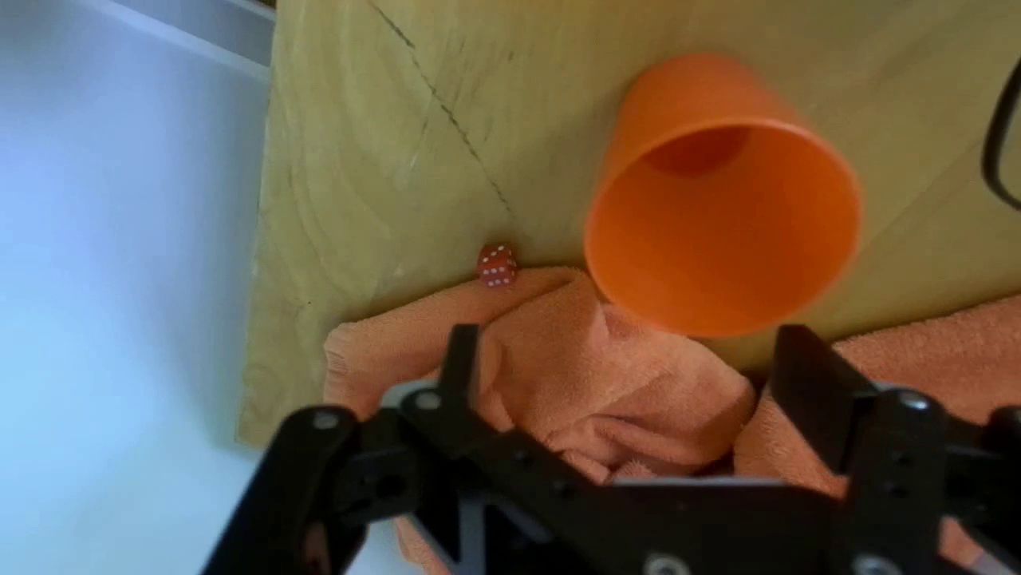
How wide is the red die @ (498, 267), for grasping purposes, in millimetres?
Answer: 20 millimetres
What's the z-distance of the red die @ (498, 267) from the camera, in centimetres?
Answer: 27.8 centimetres
